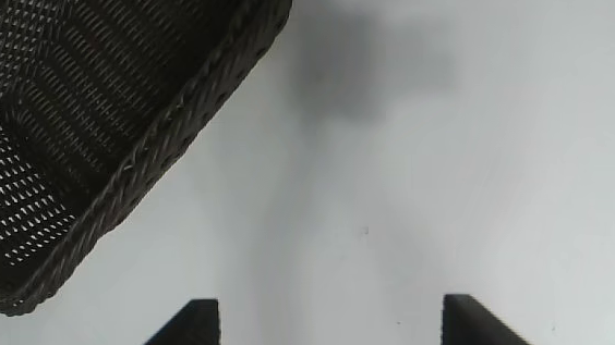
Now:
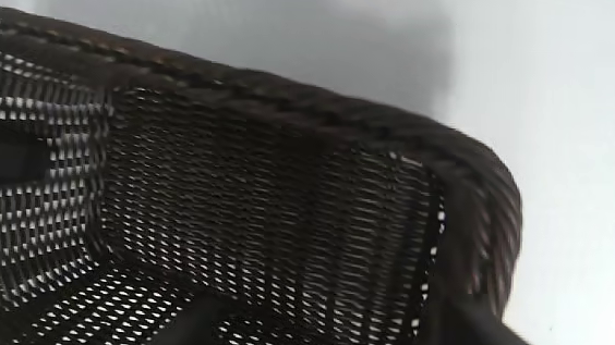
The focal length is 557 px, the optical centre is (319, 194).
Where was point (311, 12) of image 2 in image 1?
[334, 10]
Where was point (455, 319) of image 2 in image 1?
on the gripper
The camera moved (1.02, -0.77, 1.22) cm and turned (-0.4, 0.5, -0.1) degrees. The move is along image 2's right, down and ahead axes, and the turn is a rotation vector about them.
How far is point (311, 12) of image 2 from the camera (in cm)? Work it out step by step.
Match in image 1: (334, 10)
Lens distortion: small
With the camera's turn undone = (334, 10) rotated by (0.4, -0.5, 0.1) degrees = (329, 6)
Parallax in x = 329 - 311 = 18 px
Pixels from centre = 329 - 319 = 10 px
Depth = (focal length · move right - pixels from centre · move ahead) / parallax = (557 · 1.02 - 10 · 1.22) / 18 = (568.14 - 12.2) / 18 = 555.94 / 18 = 30.9 cm
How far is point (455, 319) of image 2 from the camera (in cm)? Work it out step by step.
Match in image 1: it moves with the camera, so can't triangulate
Depth by eye ≈ 10.8 cm
